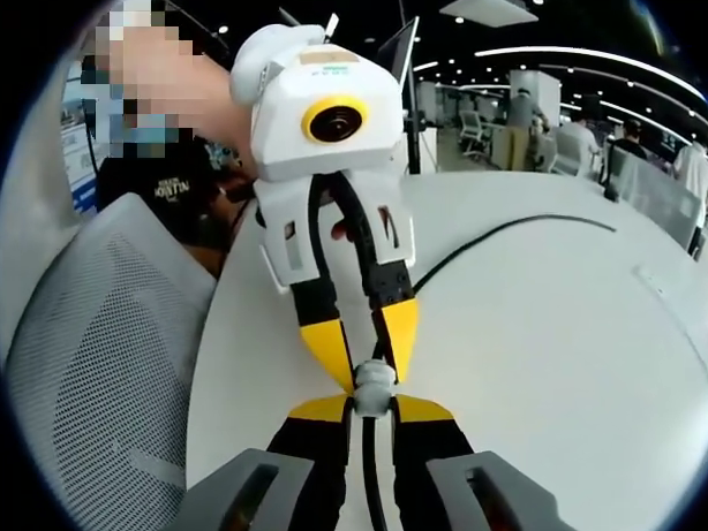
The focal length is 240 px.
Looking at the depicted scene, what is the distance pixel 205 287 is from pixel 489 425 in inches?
12.36

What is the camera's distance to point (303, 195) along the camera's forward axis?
0.133 meters

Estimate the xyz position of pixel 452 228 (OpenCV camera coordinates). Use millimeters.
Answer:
(132, -51, 307)

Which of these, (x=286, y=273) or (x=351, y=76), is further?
(x=286, y=273)

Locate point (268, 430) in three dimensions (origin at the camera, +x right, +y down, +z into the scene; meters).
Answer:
(-0.057, 0.106, 0.125)

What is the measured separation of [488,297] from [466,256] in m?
0.068

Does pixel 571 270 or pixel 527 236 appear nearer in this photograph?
pixel 571 270

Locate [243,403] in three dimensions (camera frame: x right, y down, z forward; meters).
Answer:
(-0.080, 0.098, 0.142)

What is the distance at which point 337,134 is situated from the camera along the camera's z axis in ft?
0.322

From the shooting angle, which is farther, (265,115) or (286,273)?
(286,273)

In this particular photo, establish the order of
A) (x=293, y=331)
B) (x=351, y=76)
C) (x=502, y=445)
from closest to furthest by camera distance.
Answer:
(x=351, y=76), (x=502, y=445), (x=293, y=331)

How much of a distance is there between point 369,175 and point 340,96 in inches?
2.60

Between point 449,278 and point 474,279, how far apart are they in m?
0.027

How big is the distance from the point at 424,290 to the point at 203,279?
0.255 metres

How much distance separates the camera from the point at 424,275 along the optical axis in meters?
0.233

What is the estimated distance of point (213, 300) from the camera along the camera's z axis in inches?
9.57

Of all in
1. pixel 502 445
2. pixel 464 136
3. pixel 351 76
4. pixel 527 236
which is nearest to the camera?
pixel 351 76

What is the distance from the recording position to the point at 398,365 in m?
0.124

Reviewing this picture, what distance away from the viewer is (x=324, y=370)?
0.533 feet

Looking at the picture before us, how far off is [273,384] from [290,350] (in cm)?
3.2

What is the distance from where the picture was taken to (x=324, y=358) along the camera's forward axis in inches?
4.67

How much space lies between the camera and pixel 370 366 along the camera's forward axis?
4.73 inches

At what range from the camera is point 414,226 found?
0.320m
